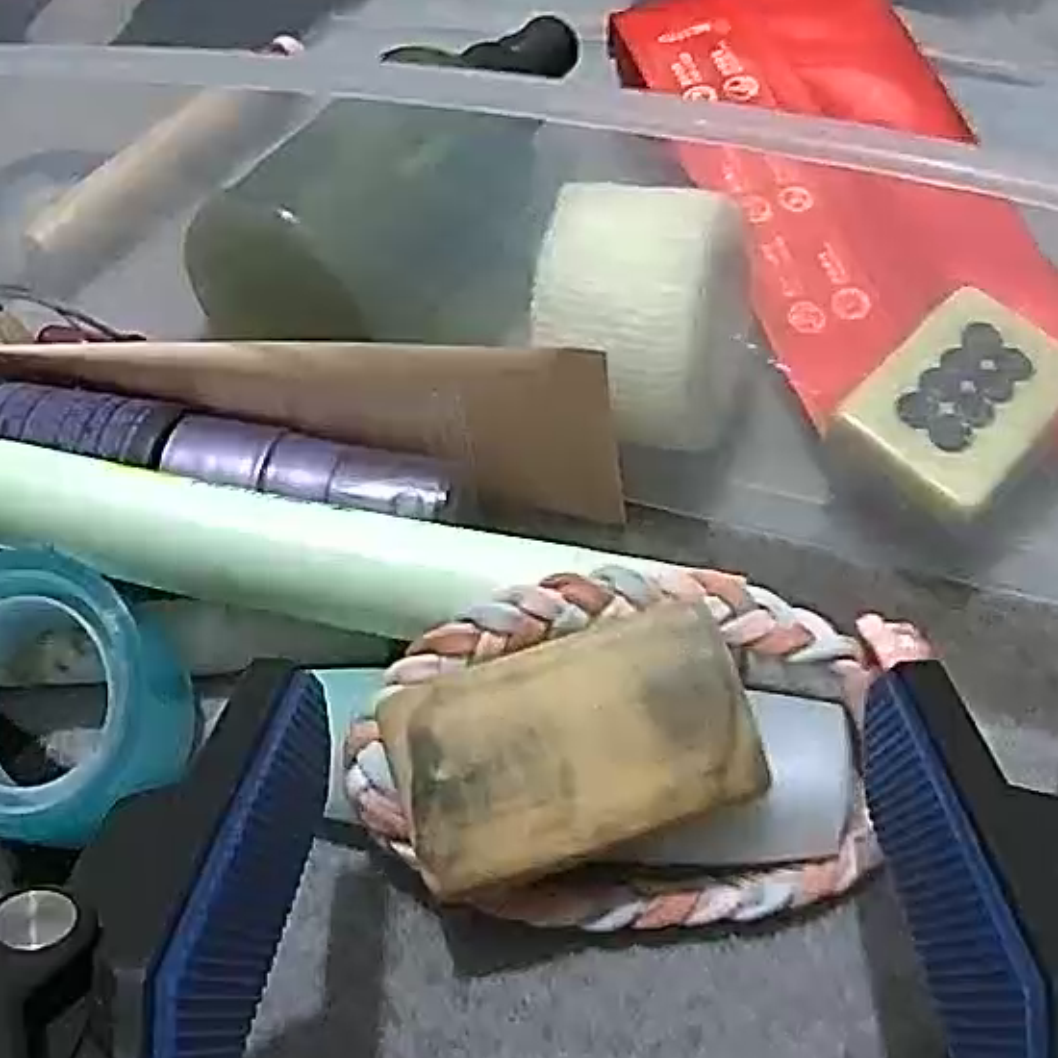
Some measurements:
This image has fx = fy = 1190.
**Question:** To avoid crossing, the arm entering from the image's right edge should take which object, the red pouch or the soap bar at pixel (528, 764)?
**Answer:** the red pouch

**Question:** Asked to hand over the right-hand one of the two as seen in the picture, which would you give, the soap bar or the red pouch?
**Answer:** the red pouch

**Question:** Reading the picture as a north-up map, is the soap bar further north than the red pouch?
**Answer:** no

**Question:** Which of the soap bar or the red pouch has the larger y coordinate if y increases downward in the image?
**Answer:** the soap bar

